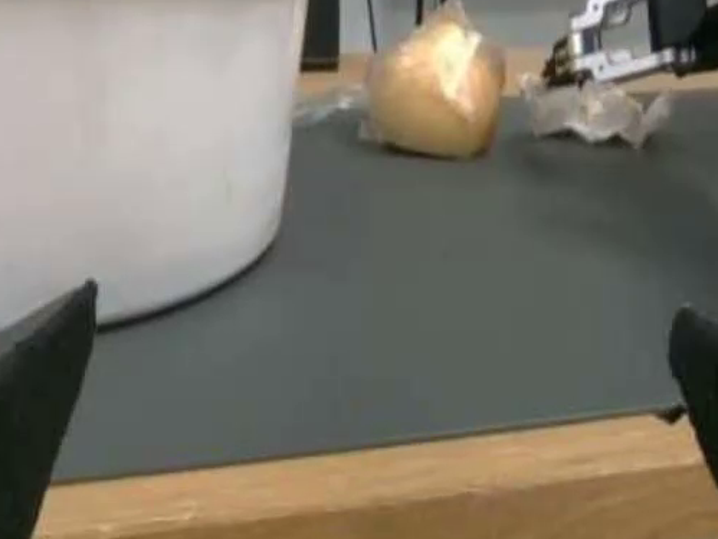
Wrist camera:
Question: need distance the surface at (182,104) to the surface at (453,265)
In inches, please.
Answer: around 5.1 inches

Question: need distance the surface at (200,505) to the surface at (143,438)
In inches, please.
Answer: around 1.2 inches

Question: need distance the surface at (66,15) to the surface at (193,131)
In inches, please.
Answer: around 2.0 inches

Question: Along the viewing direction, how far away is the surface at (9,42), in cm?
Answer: around 19.0 centimeters

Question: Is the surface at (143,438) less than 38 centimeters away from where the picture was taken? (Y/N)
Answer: Y

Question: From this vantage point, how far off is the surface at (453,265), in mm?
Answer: around 301 millimeters

